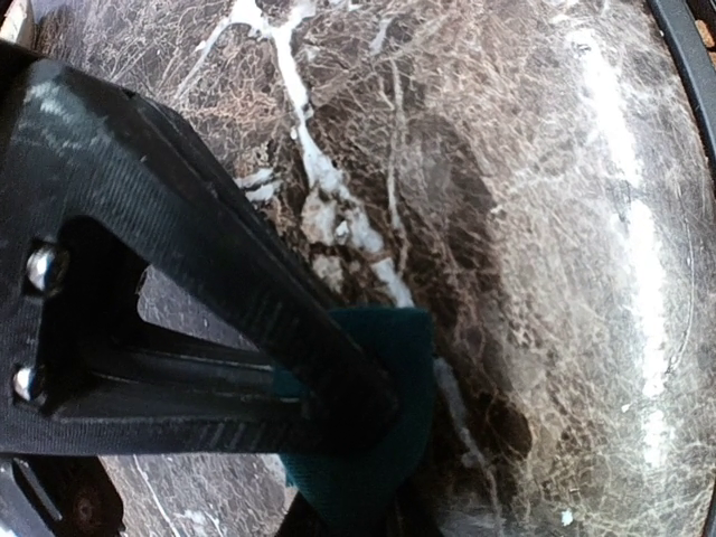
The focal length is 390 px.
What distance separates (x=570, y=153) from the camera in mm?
71

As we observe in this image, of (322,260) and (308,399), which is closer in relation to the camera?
(308,399)

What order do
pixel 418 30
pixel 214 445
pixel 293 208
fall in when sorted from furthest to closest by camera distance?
pixel 293 208 > pixel 418 30 > pixel 214 445

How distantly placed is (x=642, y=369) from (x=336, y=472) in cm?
7.0

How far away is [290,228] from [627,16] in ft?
0.344

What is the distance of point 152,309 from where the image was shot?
0.457 ft

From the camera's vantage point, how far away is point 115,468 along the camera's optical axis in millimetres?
179

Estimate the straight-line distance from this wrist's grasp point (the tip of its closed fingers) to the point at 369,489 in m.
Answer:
0.023

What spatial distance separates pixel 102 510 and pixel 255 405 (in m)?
0.081

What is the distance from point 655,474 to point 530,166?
0.267ft

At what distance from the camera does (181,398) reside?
0.062 meters

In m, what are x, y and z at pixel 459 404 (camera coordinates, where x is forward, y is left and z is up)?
(0.087, -0.027, -0.032)

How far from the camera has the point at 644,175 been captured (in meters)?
0.064

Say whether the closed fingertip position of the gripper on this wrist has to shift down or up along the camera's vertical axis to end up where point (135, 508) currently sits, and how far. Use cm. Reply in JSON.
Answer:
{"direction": "down", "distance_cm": 9.1}

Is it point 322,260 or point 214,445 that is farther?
point 322,260

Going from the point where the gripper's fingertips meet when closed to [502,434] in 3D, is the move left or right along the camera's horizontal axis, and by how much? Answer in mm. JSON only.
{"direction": "right", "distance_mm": 35}

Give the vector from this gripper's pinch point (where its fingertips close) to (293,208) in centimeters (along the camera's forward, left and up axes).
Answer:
(1.4, 1.7, 6.9)

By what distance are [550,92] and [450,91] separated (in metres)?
0.024

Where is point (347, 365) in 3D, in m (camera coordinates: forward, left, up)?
(0.063, 0.000, -0.016)

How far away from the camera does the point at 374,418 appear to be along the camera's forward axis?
0.068 metres

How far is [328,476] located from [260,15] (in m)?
0.133

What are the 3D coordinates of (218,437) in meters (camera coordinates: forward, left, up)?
(0.061, 0.023, -0.029)

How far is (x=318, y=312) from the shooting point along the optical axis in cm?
6.0

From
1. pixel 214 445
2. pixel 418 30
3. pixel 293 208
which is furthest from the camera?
pixel 293 208

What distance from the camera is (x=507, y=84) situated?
0.248 ft

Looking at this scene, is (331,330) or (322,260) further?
(322,260)

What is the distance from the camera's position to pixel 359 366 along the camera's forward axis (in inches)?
2.54
